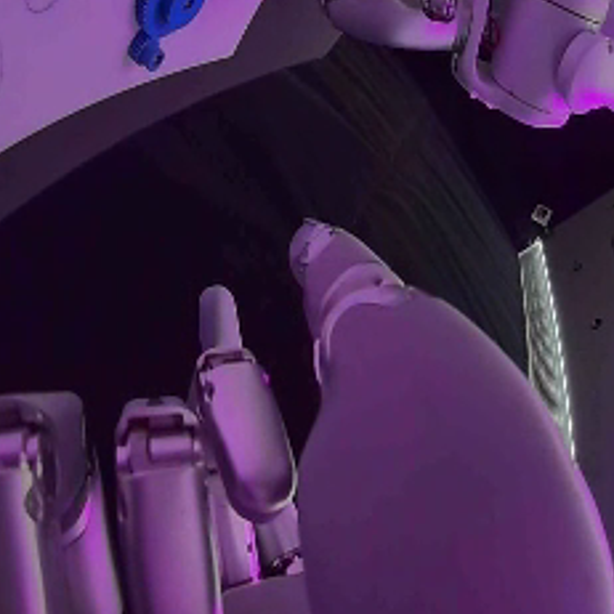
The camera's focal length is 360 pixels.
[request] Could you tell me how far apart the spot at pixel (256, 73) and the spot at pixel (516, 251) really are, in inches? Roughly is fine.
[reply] 114 inches or so.
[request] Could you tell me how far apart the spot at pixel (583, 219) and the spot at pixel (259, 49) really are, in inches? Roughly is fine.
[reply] 108 inches or so.
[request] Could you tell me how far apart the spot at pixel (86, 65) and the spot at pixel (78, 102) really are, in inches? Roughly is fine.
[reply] 1 inch or so.
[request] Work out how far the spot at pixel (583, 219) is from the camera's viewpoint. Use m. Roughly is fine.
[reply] 2.21 meters.
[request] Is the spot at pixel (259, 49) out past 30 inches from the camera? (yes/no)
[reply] No.
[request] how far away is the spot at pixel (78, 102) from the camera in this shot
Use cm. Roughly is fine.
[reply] About 23 centimeters from the camera.
